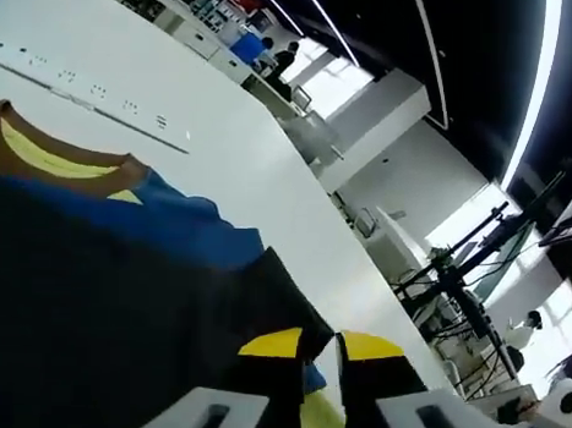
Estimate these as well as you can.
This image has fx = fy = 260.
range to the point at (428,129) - 436.3 centimetres
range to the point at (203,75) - 53.3 centimetres
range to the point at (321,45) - 541.0 centimetres
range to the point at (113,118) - 18.2 centimetres
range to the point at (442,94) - 323.1 centimetres
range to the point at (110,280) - 10.1 centimetres
